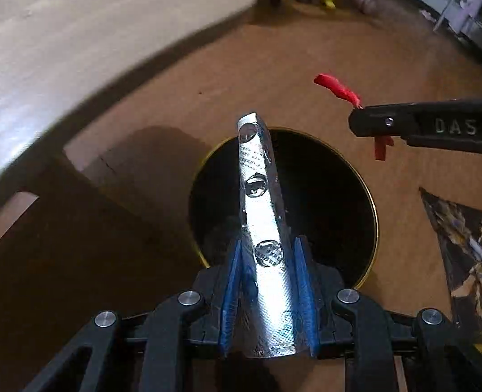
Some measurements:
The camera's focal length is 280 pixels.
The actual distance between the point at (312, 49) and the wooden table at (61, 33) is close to 1038 millimeters.
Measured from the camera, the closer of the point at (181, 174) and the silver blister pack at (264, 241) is the silver blister pack at (264, 241).
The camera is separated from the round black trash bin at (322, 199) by 437 millimeters.
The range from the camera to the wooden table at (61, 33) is 128 millimeters.
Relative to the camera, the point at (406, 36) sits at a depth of 1354 millimeters.
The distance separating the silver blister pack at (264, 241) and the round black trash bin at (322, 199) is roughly 350 millimeters.
